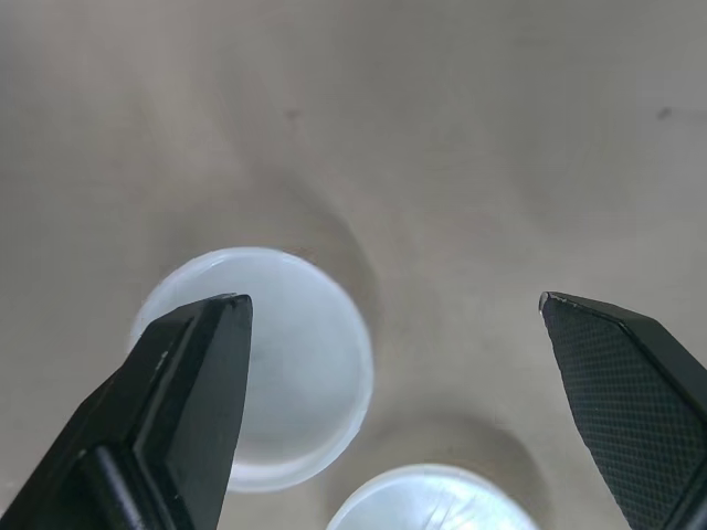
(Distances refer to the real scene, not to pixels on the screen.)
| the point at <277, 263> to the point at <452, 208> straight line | 0.049 meters |
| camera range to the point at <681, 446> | 0.060 meters |
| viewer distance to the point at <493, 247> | 0.115 meters |
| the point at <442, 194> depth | 0.116 meters |
